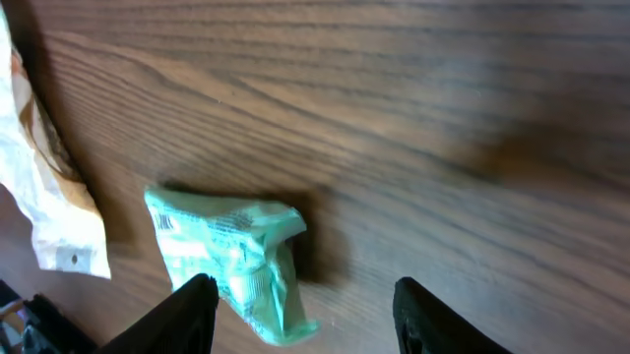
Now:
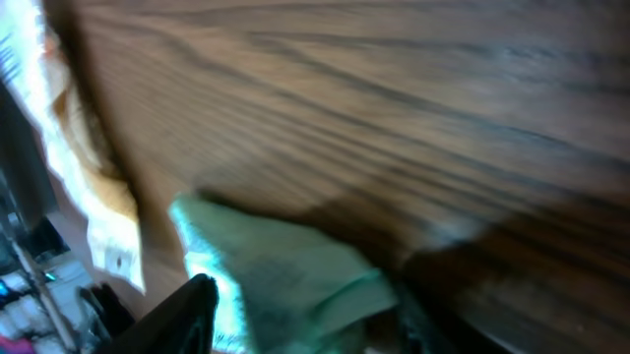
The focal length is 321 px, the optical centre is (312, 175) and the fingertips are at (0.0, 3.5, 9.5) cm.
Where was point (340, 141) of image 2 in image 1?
[273, 140]
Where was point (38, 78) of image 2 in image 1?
[0, 90]
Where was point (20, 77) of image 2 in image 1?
out of view
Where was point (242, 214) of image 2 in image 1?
[203, 198]
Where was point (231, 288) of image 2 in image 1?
[199, 244]
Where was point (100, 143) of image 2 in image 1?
[57, 149]
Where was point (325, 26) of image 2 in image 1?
[264, 70]
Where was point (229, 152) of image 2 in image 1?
[192, 152]
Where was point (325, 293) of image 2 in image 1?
[265, 230]
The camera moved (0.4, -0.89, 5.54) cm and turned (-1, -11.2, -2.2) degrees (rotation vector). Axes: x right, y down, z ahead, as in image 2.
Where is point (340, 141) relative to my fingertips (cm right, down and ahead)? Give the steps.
Match in image 1: (273, 140)
Lens distortion: small
Corrected for the turn = (273, 140) rotated by (1, 11.2, 2.2) degrees = (337, 134)
Disparity in y = 134 − 141 = -7 px, too small to triangulate
Depth by eye ≈ 9.6 cm
Right of the camera = (x − centre x) × depth / focal length = (340 − 312) × 9.6 / 321 = 0.8 cm
Down from the camera = (y − centre y) × depth / focal length = (141 − 175) × 9.6 / 321 = -1.0 cm
Offset = (right, down, depth) − fingertips = (0.8, -1.0, 9.6) − (0.0, 3.5, 9.5) = (0.8, -4.5, 0.1) cm
Between the fingers? no
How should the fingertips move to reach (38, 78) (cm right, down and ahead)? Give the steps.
Match in image 1: (0, 90)
Lens distortion: small
Corrected for the turn = (0, 90) rotated by (1, 11.2, 2.2) degrees = (105, 88)
Disparity in x = 105 − 38 = 67 px
Pixels from centre = 105 − 312 = -207 px
Depth = (focal length × move right − pixels from centre × move ahead) / disparity = (321 × 0.4 − (-207) × 5.54) / 67 = (128.4 − (-1146.78)) / 67 = 1275.18 / 67 = 19.0 cm
Right of the camera ≈ -16.4 cm
Down from the camera ≈ -5.9 cm
Offset = (right, down, depth) − fingertips = (-16.4, -5.9, 19.0) − (0.0, 3.5, 9.5) = (-16.4, -9.4, 9.5) cm
Between the fingers? no
